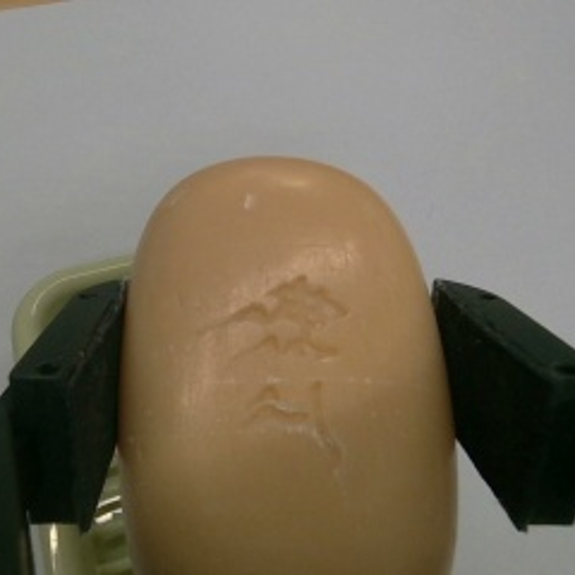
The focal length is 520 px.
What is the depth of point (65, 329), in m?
0.081
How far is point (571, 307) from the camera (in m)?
0.207
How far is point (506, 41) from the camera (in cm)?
29.5
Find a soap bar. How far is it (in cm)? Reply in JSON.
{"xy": [286, 432], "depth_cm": 7.4}
